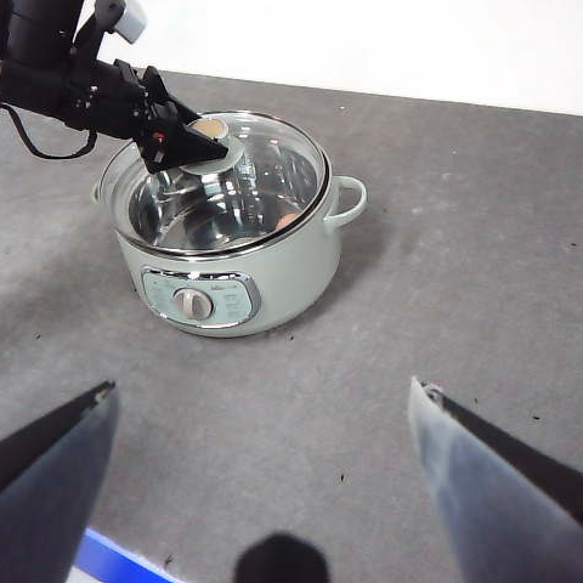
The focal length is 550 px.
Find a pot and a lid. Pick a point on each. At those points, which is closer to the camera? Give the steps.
Pot: pixel (241, 284), depth ≈ 52.0 cm
Lid: pixel (253, 170), depth ≈ 65.0 cm
Compare the depths: 52.0 < 65.0
Answer: pot
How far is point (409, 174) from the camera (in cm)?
77.0
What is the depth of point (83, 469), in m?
0.107
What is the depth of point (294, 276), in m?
0.549
